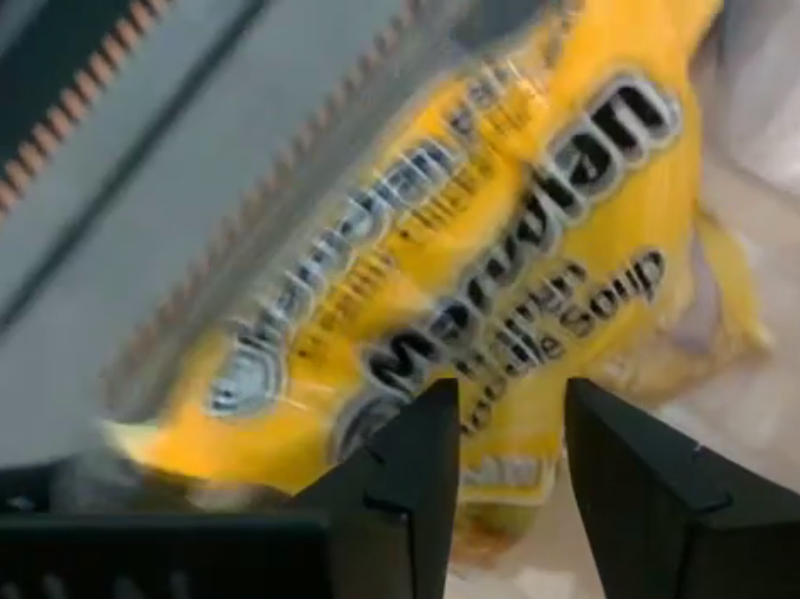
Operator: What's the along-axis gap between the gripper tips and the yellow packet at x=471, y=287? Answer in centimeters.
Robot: 0.7
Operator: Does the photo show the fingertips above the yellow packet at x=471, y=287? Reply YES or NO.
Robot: NO
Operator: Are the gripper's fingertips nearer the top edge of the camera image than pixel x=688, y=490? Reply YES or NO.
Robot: YES
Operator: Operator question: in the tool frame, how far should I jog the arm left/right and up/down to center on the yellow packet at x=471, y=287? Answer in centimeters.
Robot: left: 0.8 / up: 2.2
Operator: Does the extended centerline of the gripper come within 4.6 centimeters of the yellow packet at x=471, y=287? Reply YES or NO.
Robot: YES
